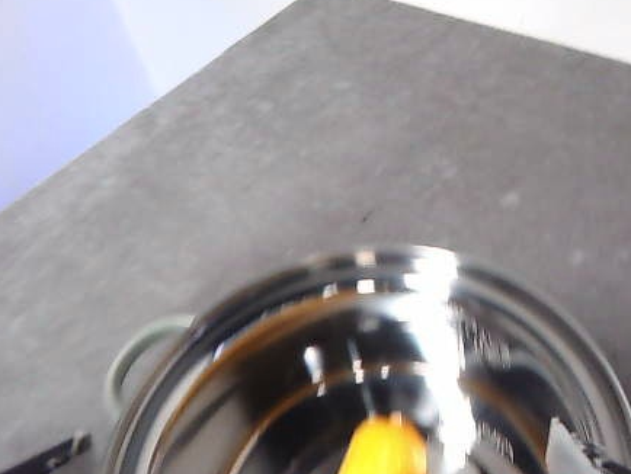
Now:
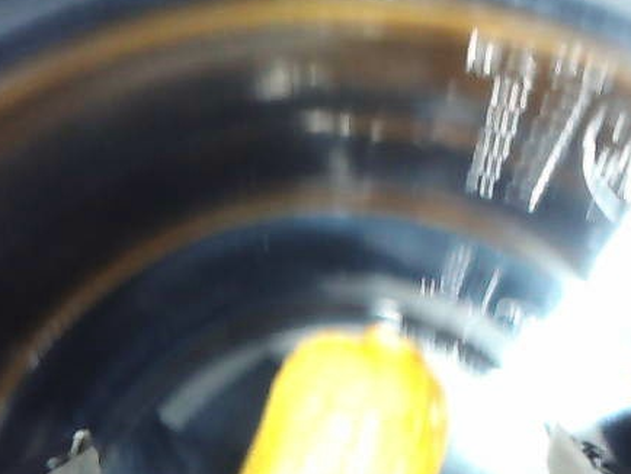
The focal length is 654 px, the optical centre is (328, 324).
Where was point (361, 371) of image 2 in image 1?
[380, 430]
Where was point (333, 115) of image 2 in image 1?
[369, 338]
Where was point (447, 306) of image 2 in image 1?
[430, 417]
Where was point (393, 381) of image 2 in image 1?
[393, 433]
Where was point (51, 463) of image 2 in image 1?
on the gripper
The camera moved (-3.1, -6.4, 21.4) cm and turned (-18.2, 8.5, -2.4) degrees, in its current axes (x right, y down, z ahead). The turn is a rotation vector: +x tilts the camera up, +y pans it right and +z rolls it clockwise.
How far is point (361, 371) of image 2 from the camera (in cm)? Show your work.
In image 1: (380, 430)
Lens distortion: small
With the camera's turn undone = (380, 430) rotated by (18.2, -8.5, 2.4) degrees = (282, 220)
Disparity in y = 220 - 371 = -151 px
Pixels from centre = 220 - 324 = -104 px
Depth = (focal length * move down - pixels from centre * move ahead) / disparity = (654 * (-6.4) - (-104) * 21.4) / (-151) = (-4185.6 - (-2225.6)) / (-151) = -1960 / (-151) = 13.0 cm
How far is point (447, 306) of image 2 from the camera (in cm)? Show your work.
In image 1: (430, 417)
Lens distortion: small
With the camera's turn undone = (430, 417) rotated by (18.2, -8.5, 2.4) degrees = (332, 209)
Disparity in x = 332 - 447 = -115 px
Pixels from centre = 332 - 328 = 4 px
Depth = (focal length * move right - pixels from centre * move ahead) / disparity = (654 * (-3.1) - 4 * 21.4) / (-115) = (-2027.4 - 85.6) / (-115) = -2113 / (-115) = 18.4 cm
